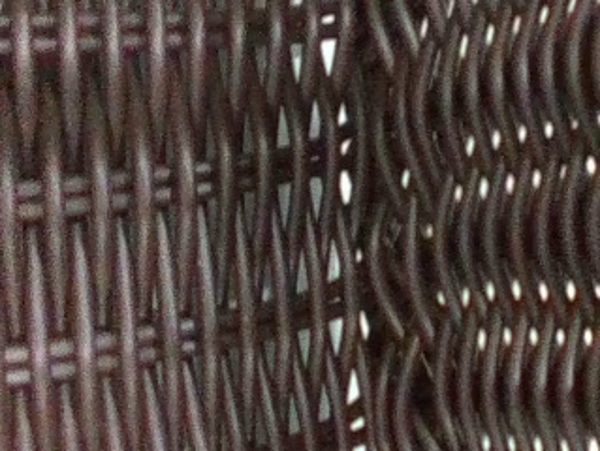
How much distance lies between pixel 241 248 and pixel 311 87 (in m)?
0.030

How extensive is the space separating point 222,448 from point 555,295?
7.1 cm

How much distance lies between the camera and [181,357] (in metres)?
0.193

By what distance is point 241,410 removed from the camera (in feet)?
0.641

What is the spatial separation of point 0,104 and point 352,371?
0.233 feet

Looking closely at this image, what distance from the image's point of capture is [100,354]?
190 mm

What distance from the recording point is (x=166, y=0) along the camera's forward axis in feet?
0.623

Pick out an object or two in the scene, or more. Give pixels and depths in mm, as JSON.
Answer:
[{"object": "dark weave", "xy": [192, 271], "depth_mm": 193}]

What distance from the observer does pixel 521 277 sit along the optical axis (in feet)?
0.514

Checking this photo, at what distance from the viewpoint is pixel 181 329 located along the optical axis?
7.59 inches

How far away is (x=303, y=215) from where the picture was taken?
0.648 feet

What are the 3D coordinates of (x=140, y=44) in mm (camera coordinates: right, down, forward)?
(-25, -29, 190)

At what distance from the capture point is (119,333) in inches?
7.52

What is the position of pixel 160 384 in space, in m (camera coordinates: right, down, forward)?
(-0.023, 0.026, 0.192)

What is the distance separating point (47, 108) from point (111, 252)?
2.5 cm
